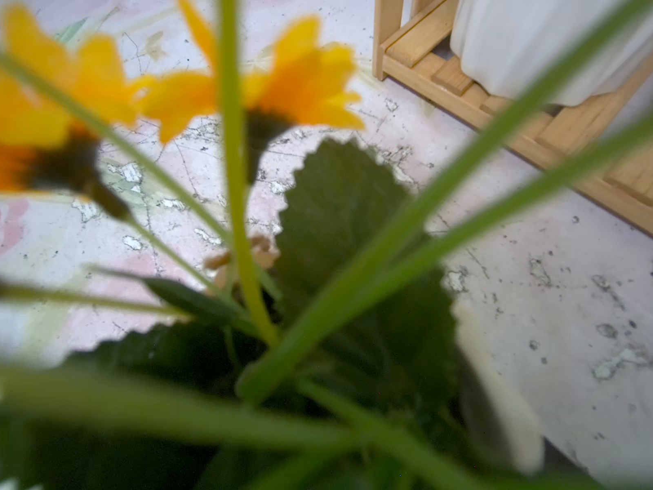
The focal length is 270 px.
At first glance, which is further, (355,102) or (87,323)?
(355,102)

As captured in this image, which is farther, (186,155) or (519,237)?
(186,155)

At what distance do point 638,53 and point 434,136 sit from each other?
8.4 cm

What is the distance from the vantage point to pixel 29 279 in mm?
161

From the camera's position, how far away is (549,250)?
136 mm

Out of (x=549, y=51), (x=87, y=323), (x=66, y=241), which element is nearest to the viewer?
(x=549, y=51)

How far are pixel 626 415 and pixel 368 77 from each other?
207 millimetres

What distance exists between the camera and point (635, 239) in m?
0.134

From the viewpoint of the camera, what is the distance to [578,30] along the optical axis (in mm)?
110

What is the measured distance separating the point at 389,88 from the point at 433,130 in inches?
1.72

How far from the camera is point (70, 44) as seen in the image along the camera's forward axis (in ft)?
0.815

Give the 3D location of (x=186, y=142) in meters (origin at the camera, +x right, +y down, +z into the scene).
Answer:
(-0.098, -0.067, 0.188)

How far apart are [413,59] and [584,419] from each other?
182 mm

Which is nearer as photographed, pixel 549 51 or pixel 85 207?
pixel 549 51

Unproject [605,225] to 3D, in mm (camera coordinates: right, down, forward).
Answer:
(137, -9, 137)

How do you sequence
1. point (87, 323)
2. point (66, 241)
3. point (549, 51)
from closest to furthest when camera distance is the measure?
point (549, 51) < point (87, 323) < point (66, 241)

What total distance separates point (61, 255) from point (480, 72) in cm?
26.3

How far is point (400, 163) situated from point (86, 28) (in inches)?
12.89

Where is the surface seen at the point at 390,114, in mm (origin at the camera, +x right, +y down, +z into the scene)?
(41, -79, 177)

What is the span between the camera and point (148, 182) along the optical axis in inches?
7.01

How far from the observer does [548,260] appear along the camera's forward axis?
134mm

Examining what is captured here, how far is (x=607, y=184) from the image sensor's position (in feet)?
0.424

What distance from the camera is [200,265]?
0.153 meters
